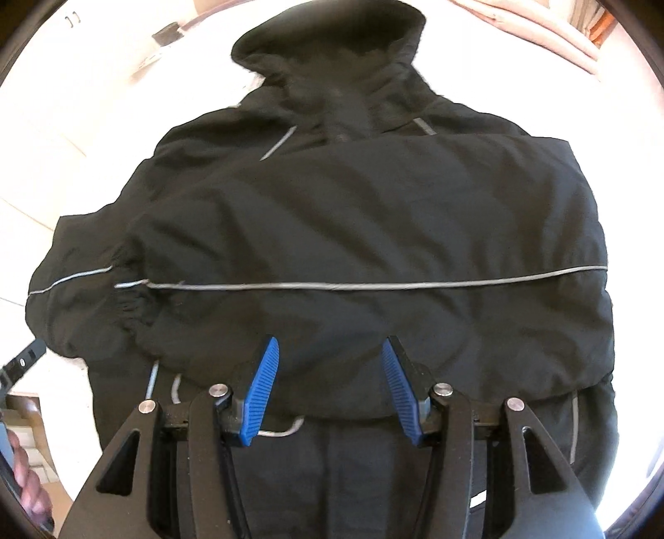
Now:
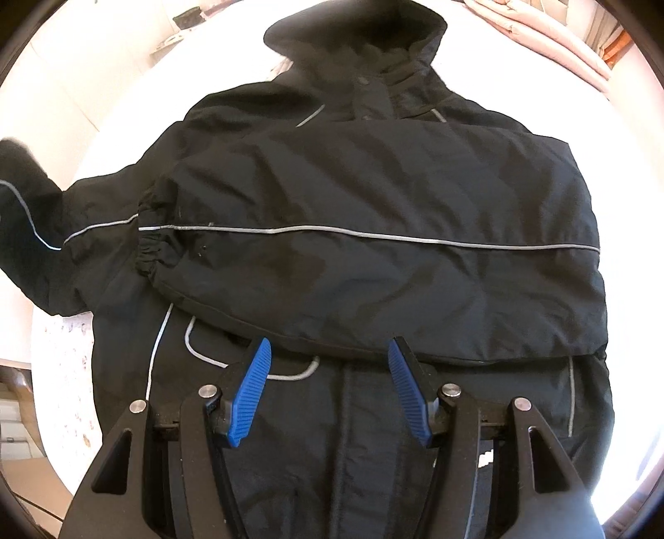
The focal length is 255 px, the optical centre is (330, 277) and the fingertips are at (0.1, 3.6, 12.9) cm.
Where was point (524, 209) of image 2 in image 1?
[523, 232]
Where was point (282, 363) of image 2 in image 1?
[270, 420]
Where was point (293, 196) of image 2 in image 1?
[260, 248]
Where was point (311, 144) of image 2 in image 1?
[277, 182]
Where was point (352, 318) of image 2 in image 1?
[334, 377]
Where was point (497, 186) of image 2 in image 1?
[491, 207]
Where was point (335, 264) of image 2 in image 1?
[310, 320]
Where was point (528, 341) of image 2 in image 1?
[526, 385]
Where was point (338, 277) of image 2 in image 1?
[315, 335]
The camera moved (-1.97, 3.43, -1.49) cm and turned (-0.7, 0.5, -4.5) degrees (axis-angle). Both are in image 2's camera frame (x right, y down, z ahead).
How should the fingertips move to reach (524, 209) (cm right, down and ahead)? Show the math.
Match in image 1: (523, 232)
Lens distortion: too large to triangulate
Estimated depth ≈ 16.8 cm
Right of the camera ≈ 16.9 cm
Down from the camera ≈ -5.9 cm
From the fingertips = (right, down, depth) − fingertips = (16.9, -5.9, 16.8) − (0.1, 3.6, 12.9) = (16.8, -9.5, 3.9) cm
Between the fingers? no
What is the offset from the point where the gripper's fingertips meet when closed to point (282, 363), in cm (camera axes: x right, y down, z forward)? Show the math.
Match in image 1: (270, 420)
Lens distortion: too large to triangulate
Estimated depth ≈ 17.4 cm
Right of the camera ≈ -3.4 cm
Down from the camera ≈ 6.2 cm
From the fingertips = (right, down, depth) − fingertips = (-3.4, 6.2, 17.4) − (0.1, 3.6, 12.9) = (-3.5, 2.6, 4.5) cm
Between the fingers? no
